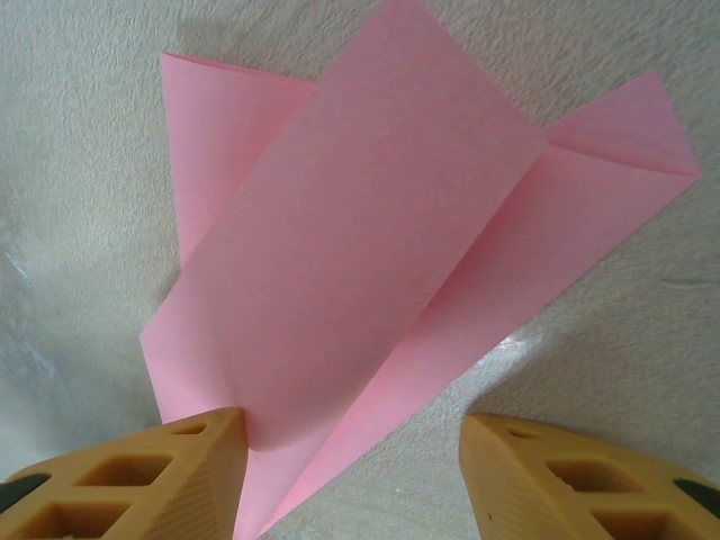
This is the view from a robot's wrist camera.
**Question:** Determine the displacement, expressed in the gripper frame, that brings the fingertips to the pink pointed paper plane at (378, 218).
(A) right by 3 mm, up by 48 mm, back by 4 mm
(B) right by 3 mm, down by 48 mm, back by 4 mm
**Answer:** (A)

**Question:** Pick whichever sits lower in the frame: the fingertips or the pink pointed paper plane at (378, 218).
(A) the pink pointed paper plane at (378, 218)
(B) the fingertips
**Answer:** (B)

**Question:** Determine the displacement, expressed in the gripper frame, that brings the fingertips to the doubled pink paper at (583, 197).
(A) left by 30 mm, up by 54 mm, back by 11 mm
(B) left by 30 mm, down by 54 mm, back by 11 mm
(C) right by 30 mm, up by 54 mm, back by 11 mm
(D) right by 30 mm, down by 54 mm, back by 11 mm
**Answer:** (C)

